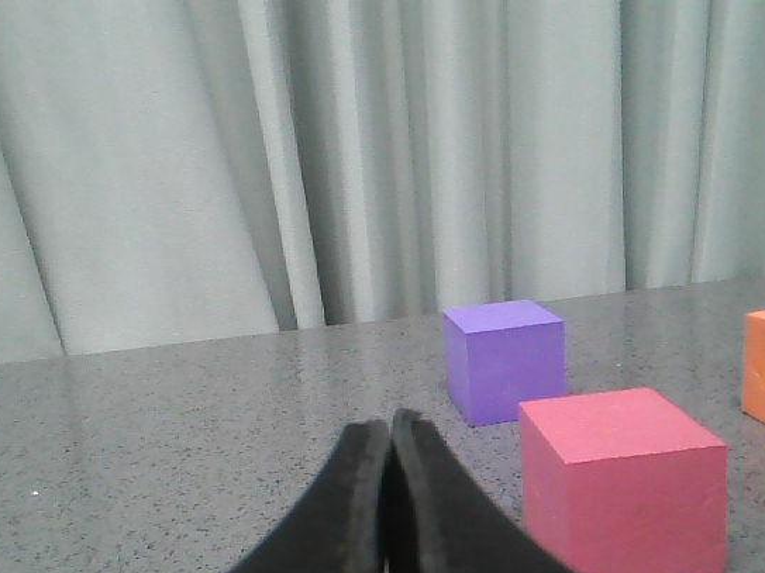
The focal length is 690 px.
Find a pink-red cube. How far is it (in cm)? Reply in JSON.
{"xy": [626, 477], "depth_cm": 24.7}
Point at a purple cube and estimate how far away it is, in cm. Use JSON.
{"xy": [503, 345], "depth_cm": 41.0}
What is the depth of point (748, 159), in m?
0.697
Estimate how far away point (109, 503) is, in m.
0.367
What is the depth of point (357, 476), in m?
0.097
